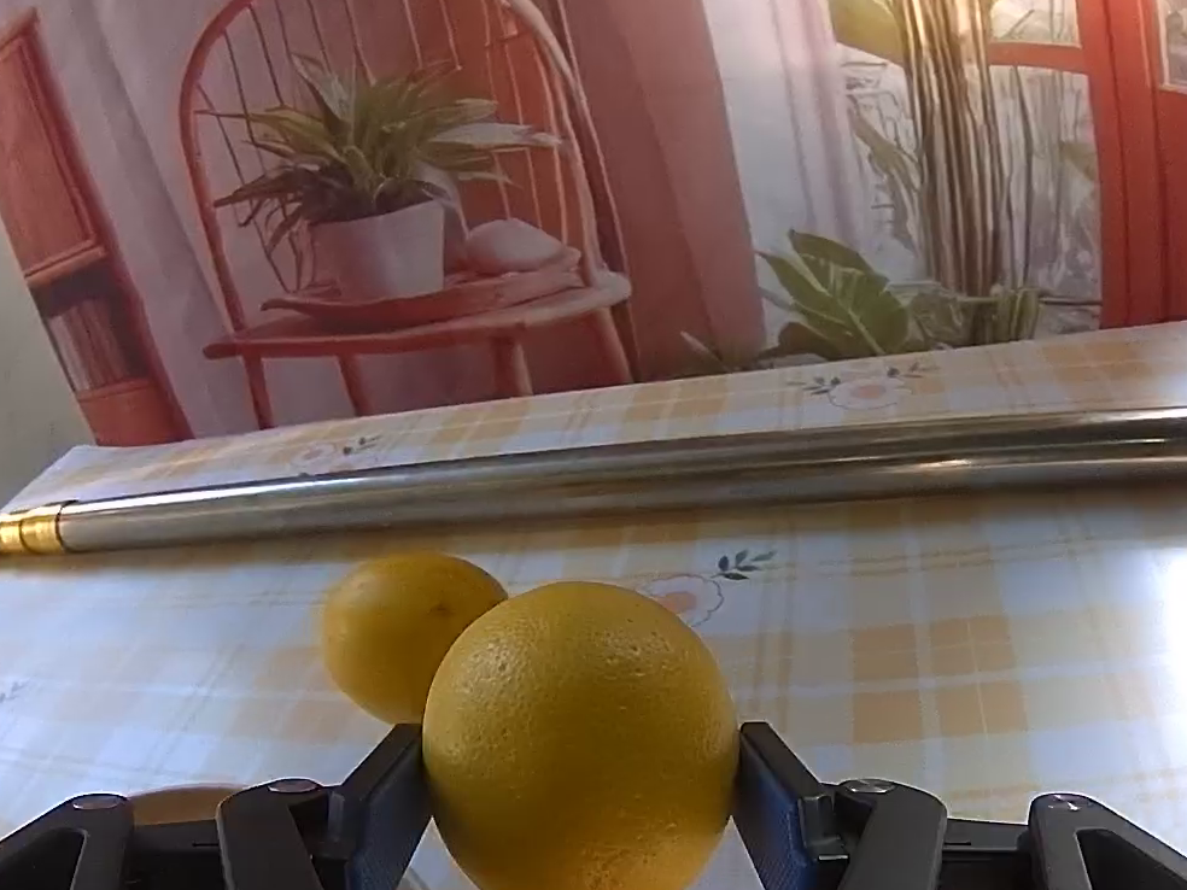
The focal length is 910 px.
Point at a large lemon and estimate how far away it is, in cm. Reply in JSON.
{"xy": [579, 733], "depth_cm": 11.6}
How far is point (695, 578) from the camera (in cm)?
31.3
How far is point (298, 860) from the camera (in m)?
0.080
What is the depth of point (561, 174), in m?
0.704
